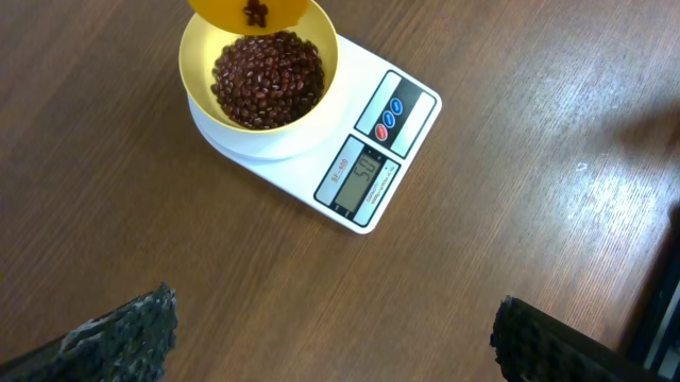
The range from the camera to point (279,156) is 29.8 centimeters.
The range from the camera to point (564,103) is 34.6 centimeters.
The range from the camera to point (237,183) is 33.0 centimeters.
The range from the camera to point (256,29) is 21.0 centimeters.
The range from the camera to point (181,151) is 33.3 centimeters.
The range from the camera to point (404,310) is 31.6 centimeters.
